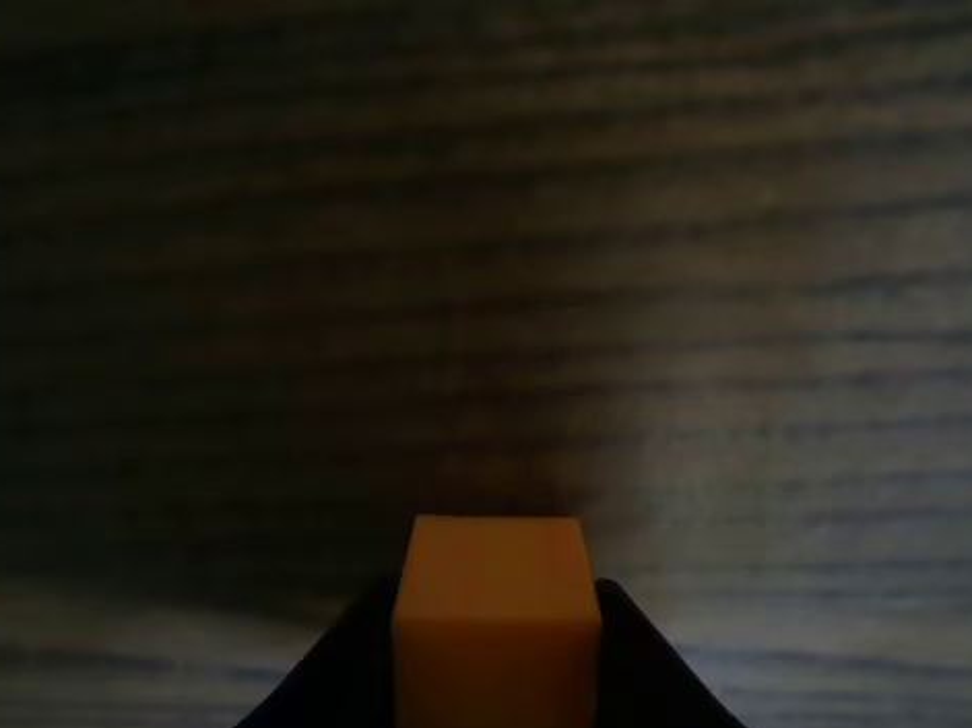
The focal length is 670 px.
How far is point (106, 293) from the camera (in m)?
0.097
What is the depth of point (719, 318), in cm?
10.1
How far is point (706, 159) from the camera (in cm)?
9.5
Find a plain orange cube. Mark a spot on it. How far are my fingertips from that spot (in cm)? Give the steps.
Where the fingertips would meet: pixel (490, 619), depth ≈ 9.7 cm
Plain orange cube: pixel (494, 617), depth ≈ 8.1 cm
Forward = object depth - fingertip depth = 8.1 - 9.7 = -1.6 cm
Right of the fingertips ≈ 0.0 cm
Down from the fingertips ≈ -0.6 cm
Straight-line distance = sqrt(forward^2 + right^2 + down^2) = sqrt((-1.6)^2 + 0.0^2 + (-0.6)^2) = 1.7 cm
